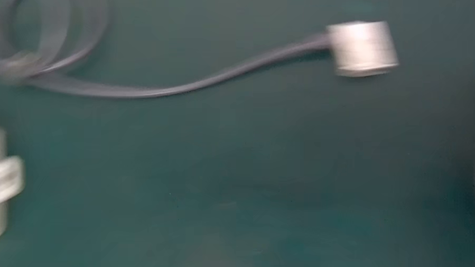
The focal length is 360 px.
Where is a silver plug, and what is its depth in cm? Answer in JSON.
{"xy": [363, 48], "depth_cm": 29.7}
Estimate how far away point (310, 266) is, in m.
0.244
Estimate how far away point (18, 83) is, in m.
0.298
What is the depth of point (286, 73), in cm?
29.8
